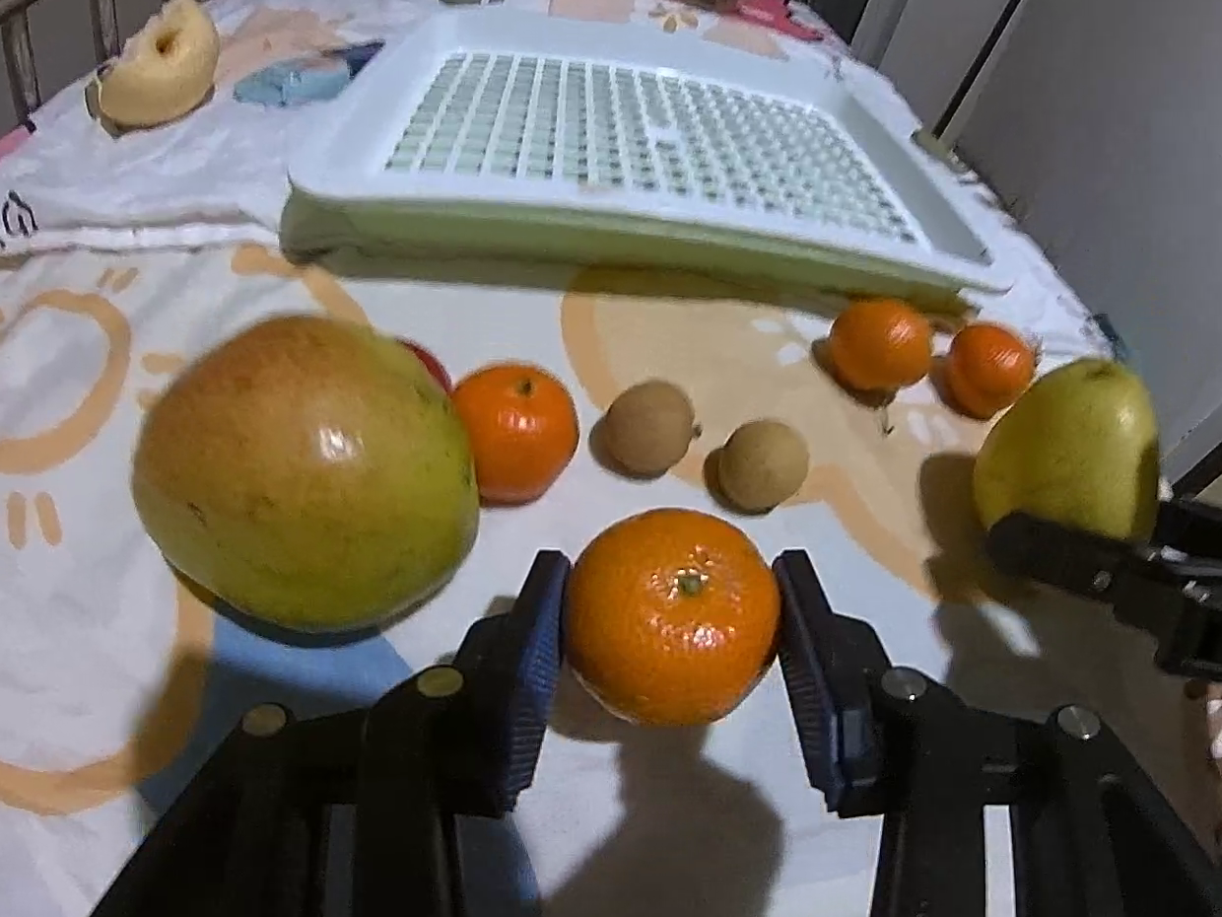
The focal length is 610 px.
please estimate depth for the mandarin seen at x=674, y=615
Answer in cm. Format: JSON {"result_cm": 9}
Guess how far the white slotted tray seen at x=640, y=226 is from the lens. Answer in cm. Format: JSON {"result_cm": 20}
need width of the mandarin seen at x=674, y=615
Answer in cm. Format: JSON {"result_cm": 4}
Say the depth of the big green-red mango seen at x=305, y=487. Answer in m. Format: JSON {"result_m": 0.09}
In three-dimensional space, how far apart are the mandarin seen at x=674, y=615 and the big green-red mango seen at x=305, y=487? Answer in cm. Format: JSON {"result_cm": 7}
